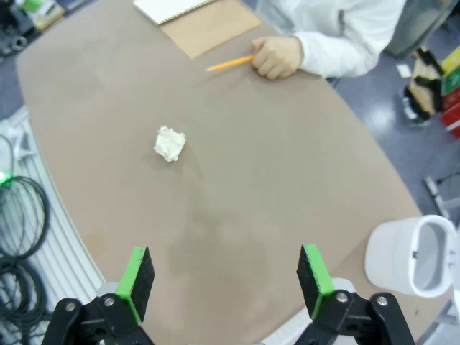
Is the paper at column 169, row 144 more than 4 inches in width? Reply YES or NO.
NO

Do you think the white round bin or the paper at column 169, row 144 is closer to the camera?
white round bin

